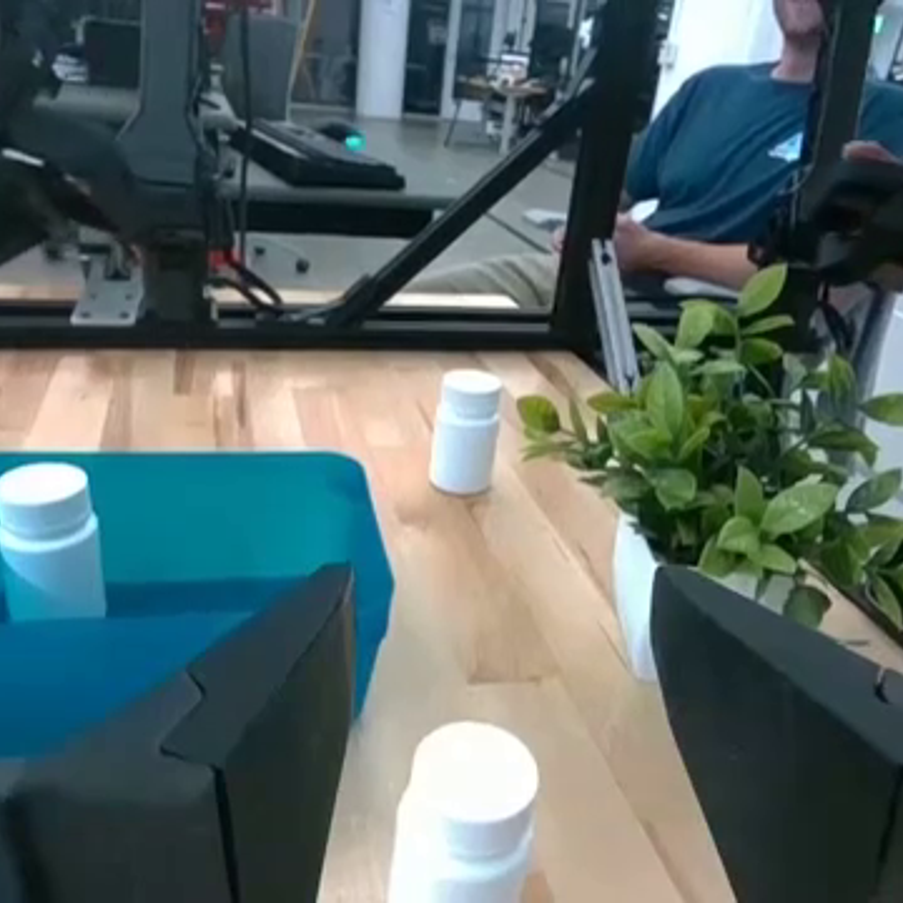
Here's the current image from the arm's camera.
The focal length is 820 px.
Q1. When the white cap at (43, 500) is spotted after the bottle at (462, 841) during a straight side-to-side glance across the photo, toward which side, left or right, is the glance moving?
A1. Left.

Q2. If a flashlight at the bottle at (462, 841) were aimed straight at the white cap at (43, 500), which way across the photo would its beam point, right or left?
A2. Left.

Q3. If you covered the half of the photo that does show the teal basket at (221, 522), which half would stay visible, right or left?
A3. Right.

